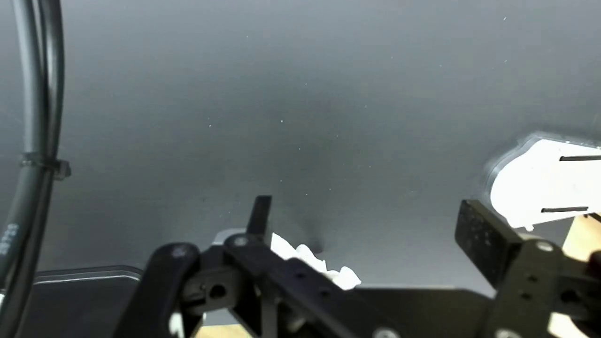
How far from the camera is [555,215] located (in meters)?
0.705

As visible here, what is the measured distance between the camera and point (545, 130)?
2.092ft

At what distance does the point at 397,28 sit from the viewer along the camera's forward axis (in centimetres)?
54.1

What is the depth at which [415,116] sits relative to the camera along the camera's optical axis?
1.988ft

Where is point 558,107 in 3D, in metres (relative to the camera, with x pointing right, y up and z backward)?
(0.460, 0.114, -0.620)

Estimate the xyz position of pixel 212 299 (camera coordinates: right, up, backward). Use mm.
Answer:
(-30, -43, -114)

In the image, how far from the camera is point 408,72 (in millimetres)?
571

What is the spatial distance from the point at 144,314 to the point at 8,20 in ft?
2.019

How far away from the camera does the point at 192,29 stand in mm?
520

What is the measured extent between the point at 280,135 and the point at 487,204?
0.443 meters

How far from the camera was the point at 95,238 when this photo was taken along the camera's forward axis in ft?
2.198

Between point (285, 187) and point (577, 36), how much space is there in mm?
552

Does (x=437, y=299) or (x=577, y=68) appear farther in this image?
(x=577, y=68)

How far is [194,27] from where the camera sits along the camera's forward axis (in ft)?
1.701

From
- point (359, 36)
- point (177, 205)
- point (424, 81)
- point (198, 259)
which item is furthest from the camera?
point (177, 205)

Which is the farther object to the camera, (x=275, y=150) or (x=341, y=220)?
(x=341, y=220)

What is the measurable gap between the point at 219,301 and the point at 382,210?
603 mm

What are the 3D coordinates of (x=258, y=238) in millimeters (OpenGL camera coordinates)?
(-16, -24, -122)

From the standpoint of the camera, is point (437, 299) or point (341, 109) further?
point (341, 109)

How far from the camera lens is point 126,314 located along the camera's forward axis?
83 mm

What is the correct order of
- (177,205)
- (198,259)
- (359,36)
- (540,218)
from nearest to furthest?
(198,259), (359,36), (177,205), (540,218)

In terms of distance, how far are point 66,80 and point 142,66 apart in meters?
0.120

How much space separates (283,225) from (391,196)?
221mm
